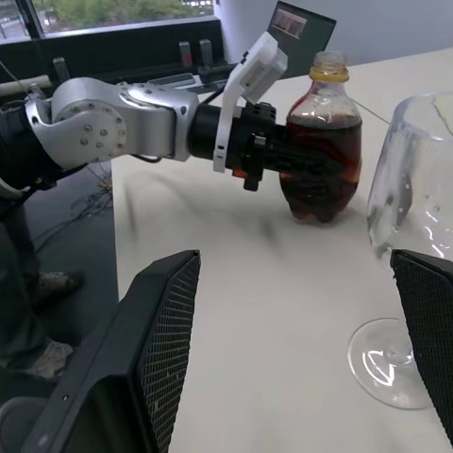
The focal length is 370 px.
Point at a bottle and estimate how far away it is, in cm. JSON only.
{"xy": [324, 120], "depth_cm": 30.4}
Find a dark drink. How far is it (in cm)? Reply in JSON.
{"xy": [317, 198], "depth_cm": 34.1}
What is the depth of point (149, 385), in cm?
6.2
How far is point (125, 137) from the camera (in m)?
0.308
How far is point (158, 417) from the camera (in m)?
0.066
